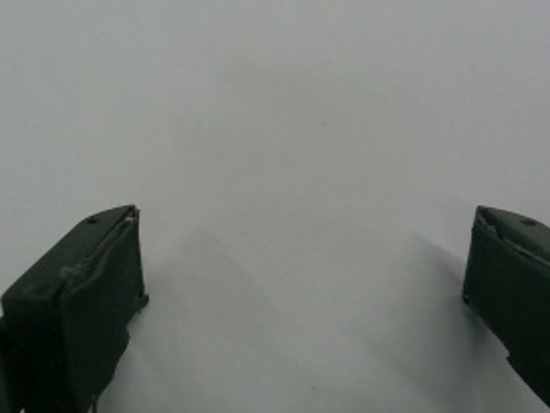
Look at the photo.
Which is nearer to the camera, would you say: the point at (266, 393) or the point at (47, 164)? Use a full sentence.
Of the point at (266, 393) and the point at (47, 164), the camera is closer to the point at (266, 393).

Which is nearer to the camera, would you say: the point at (442, 242) or the point at (101, 85)? Use a full sentence.
Of the point at (442, 242) and the point at (101, 85), the camera is closer to the point at (442, 242).

Which is nearer to the camera, would you say: the point at (411, 369) or the point at (474, 89)? Use a full sentence.
Of the point at (411, 369) and the point at (474, 89), the camera is closer to the point at (411, 369).

In this picture, how far from the camera is the point at (166, 204)? No need to be exact. Use a full sentence.
The point at (166, 204) appears at a camera distance of 5 inches.

If you measured straight from the point at (266, 393) to the point at (474, 89) with a ruler, what would you get? No need to be exact. Use a full sentence.
Measured point to point, the point at (266, 393) and the point at (474, 89) are 4 inches apart.

Quick check: how far is the point at (166, 204) from the point at (411, 369)? No need to be exact. Use a full sentence.
In the real scene, the point at (166, 204) and the point at (411, 369) are separated by 3 inches, point to point.

Length of the straight line joining the point at (442, 242) and the point at (101, 85)? No need to be exact. Use a full sentence.
Taking depth into account, the point at (442, 242) and the point at (101, 85) are 4 inches apart.

